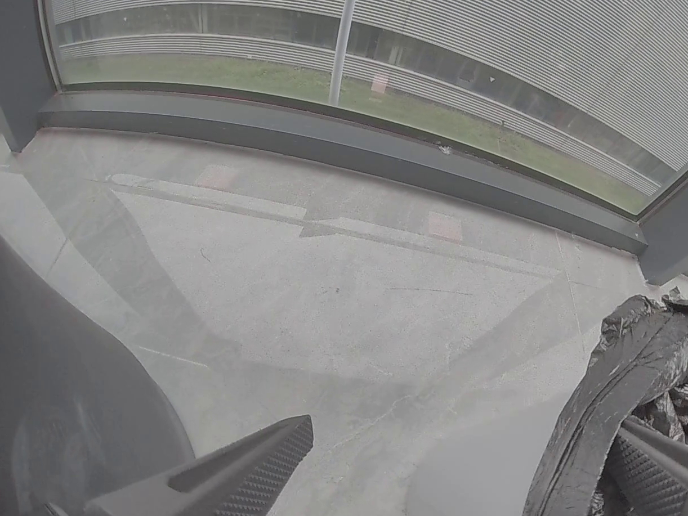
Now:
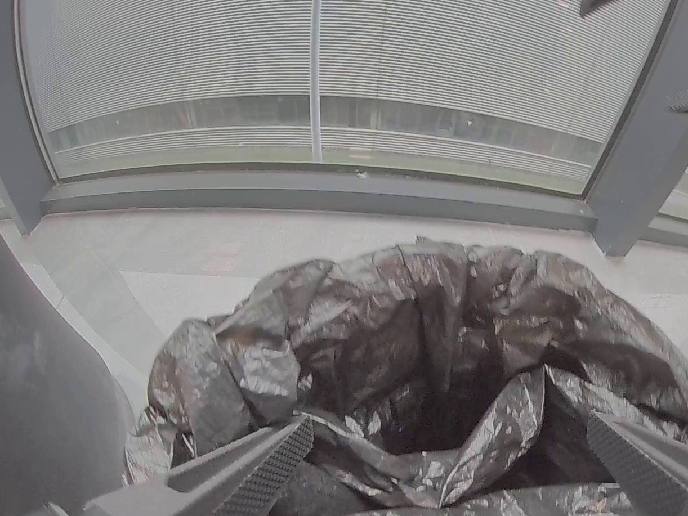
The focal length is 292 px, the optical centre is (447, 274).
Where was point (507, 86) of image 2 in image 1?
[620, 98]
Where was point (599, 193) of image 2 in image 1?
[656, 219]
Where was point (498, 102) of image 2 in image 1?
[605, 110]
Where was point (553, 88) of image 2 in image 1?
[658, 113]
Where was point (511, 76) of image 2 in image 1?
[627, 90]
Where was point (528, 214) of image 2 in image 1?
[595, 226]
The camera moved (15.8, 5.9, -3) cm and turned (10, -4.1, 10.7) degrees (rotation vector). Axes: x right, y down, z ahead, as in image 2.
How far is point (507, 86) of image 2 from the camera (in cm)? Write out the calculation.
Match in image 1: (620, 98)
Lens distortion: too large to triangulate
Depth by eye ≈ 45.7 cm
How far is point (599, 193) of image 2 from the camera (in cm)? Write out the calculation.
Match in image 1: (656, 219)
Lens distortion: too large to triangulate
Depth by eye ≈ 57.5 cm
